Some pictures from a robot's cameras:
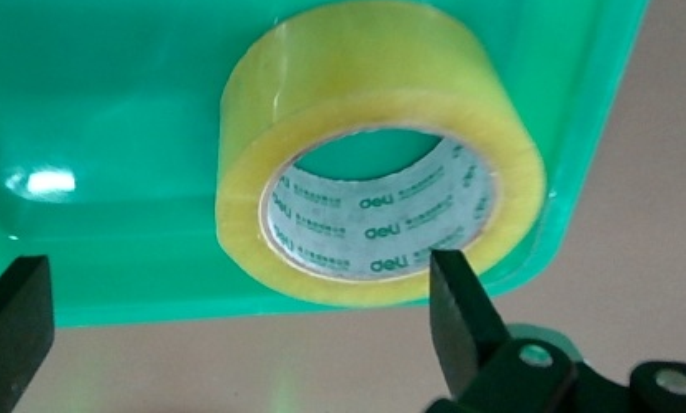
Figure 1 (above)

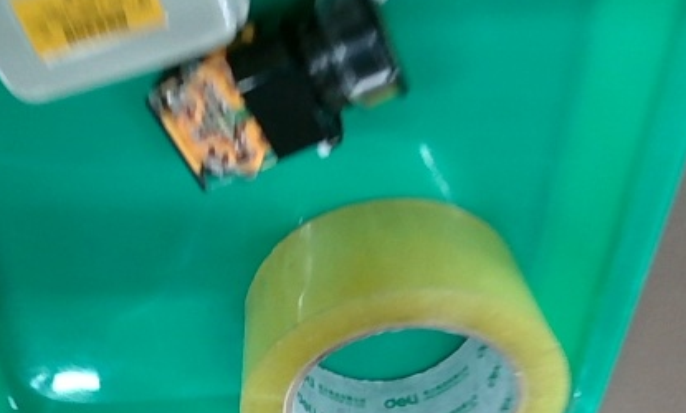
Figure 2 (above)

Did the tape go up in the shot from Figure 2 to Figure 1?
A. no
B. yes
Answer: B
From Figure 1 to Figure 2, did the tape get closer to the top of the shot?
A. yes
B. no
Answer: B
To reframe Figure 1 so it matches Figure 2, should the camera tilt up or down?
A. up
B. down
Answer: A
